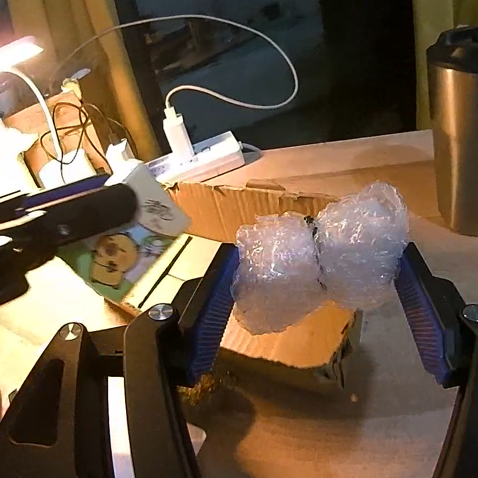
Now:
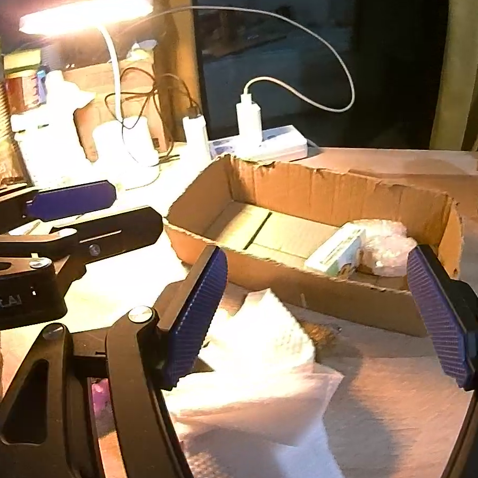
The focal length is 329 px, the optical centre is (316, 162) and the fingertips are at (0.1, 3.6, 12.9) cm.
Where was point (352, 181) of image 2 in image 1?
[252, 196]
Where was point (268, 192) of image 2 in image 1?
[183, 215]
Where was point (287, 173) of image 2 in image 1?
[190, 194]
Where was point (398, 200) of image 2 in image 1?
[306, 214]
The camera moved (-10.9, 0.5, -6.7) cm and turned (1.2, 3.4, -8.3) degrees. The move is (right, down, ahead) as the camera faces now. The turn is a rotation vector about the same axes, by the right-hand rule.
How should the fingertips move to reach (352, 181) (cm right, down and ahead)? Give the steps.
In image 1: (252, 196)
Lens distortion: small
Without the rotation = (252, 196) rotated by (-1.2, -3.4, 8.3) degrees = (227, 192)
Disparity in x = 227 - 352 = -125 px
Pixels from centre = 227 - 316 = -89 px
Depth = (focal length * move right - pixels from centre * move ahead) / disparity = (329 * (-10.9) - (-89) * (-6.7)) / (-125) = (-3586.1 - 596.3) / (-125) = -4182.4 / (-125) = 33.5 cm
Right of the camera = (x - centre x) * depth / focal length = (352 - 316) * 33.5 / 329 = 3.7 cm
Down from the camera = (y - centre y) * depth / focal length = (181 - 162) * 33.5 / 329 = 1.9 cm
From the fingertips = (right, down, depth) - fingertips = (3.7, 1.9, 33.5) - (0.1, 3.6, 12.9) = (3.6, -1.7, 20.6) cm
Is that point where the fingertips would close? no
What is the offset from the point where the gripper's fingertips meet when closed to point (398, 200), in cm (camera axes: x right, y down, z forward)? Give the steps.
In image 1: (306, 214)
Lens distortion: small
Without the rotation = (306, 214) rotated by (-1.2, -3.4, 8.3) degrees = (278, 218)
Disparity in x = 278 - 398 = -120 px
Pixels from centre = 278 - 316 = -38 px
Depth = (focal length * move right - pixels from centre * move ahead) / disparity = (329 * (-10.9) - (-38) * (-6.7)) / (-120) = (-3586.1 - 254.6) / (-120) = -3840.7 / (-120) = 32.0 cm
Right of the camera ≈ 8.2 cm
Down from the camera ≈ 3.8 cm
From the fingertips = (right, down, depth) - fingertips = (8.2, 3.8, 32.0) - (0.1, 3.6, 12.9) = (8.1, 0.2, 19.1) cm
Is that point where the fingertips would close? no
